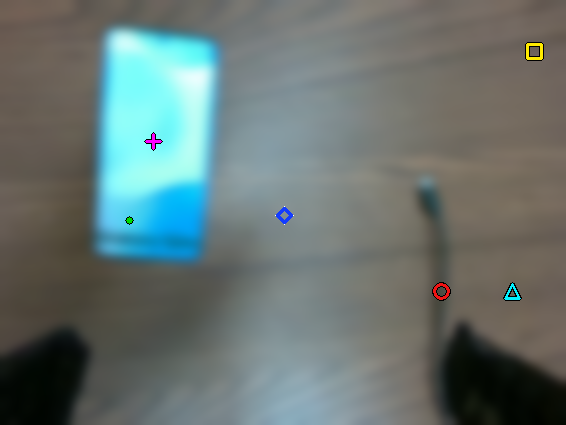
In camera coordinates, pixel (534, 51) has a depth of 32.5 cm.
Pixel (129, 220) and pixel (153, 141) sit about 5.8 cm from each other.
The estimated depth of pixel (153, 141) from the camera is 26.4 cm.
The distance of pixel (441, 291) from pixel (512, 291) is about 6.9 cm.
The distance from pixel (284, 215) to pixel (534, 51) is 25.1 cm.
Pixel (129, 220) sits 26.5 cm from the camera.
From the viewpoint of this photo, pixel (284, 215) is 29.6 cm away.
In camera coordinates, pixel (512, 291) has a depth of 34.1 cm.
